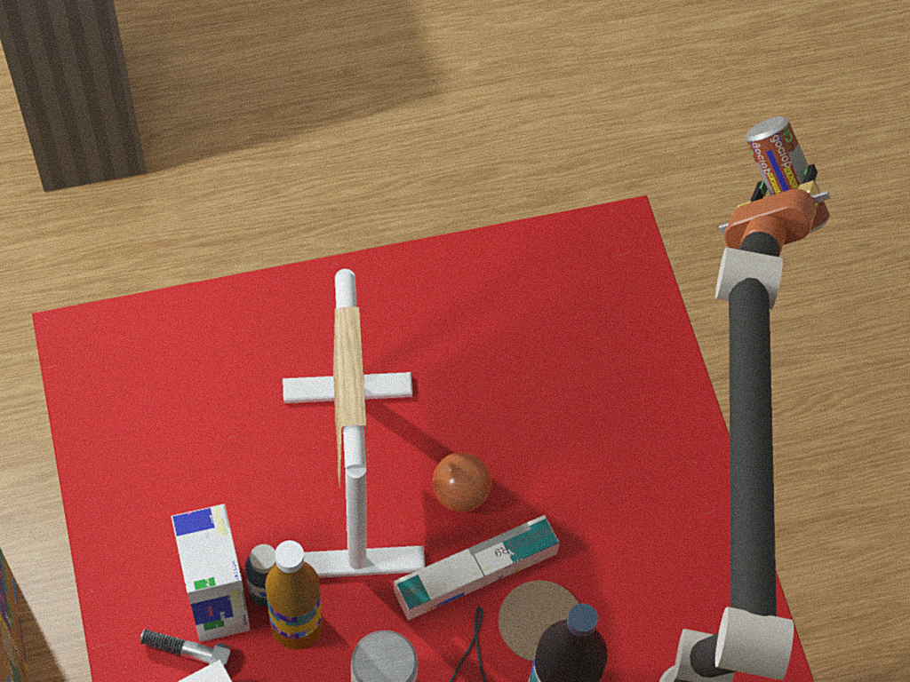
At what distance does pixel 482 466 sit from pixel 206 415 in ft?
1.167

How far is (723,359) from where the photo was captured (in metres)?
3.376

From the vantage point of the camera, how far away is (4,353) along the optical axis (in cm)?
332.2

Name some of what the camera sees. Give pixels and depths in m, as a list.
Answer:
- box [211, 573]: 2.050 m
- coaster [532, 614]: 2.216 m

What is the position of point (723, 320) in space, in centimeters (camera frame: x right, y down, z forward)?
(49.0, -3.8, 341.3)

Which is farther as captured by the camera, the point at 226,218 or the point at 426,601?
the point at 226,218

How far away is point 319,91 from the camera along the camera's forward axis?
3610mm

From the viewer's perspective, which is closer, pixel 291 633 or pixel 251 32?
pixel 291 633

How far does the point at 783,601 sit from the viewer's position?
2.241m

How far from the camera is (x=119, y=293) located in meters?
3.387

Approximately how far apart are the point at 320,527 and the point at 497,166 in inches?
55.95

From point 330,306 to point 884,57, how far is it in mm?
1726

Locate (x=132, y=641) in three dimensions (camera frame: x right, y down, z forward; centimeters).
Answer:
(-37.6, 35.1, 218.6)

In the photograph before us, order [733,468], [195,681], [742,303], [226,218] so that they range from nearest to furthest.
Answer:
[733,468] → [742,303] → [195,681] → [226,218]

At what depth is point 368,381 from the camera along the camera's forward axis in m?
2.341

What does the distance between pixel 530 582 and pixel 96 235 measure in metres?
1.499

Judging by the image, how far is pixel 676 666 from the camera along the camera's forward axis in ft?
6.709

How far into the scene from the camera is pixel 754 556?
5.621ft
